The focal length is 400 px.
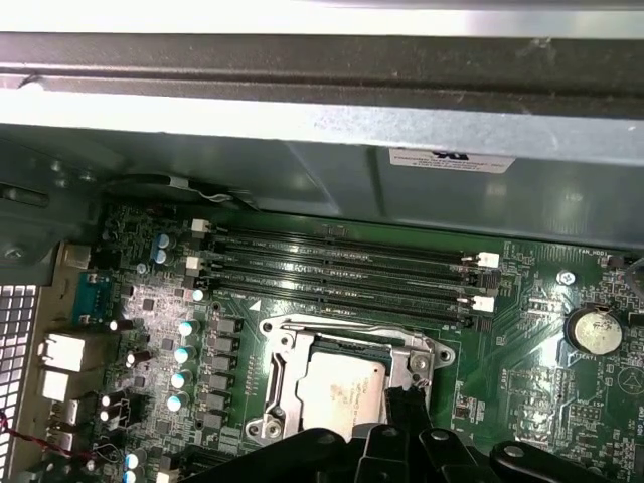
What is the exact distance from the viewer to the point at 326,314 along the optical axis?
210 mm

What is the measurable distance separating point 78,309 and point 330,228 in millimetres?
152

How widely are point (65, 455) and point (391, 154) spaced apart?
241mm

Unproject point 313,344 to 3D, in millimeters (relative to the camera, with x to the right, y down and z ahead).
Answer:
(-3, 49, 206)

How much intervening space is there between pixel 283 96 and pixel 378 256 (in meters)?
0.147

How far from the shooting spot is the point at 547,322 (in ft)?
0.624

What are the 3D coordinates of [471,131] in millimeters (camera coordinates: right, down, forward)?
(24, -18, 62)

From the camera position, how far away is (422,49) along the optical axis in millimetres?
63

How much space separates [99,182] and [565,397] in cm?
24.3

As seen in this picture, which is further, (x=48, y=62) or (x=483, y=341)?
(x=483, y=341)

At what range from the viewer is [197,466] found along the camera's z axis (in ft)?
0.702

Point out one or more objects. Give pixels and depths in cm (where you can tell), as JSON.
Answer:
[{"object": "case wall", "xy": [452, 160]}, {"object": "cpu cover", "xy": [347, 333], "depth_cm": 20.6}, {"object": "round coin battery", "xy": [593, 328], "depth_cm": 18.1}]

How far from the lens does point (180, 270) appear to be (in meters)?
0.229

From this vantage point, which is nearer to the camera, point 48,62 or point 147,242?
point 48,62

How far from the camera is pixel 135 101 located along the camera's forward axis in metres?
0.074

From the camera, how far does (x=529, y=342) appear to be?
0.191 meters

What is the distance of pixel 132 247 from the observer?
23.7 centimetres

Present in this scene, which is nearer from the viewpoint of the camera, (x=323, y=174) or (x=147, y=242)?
(x=323, y=174)
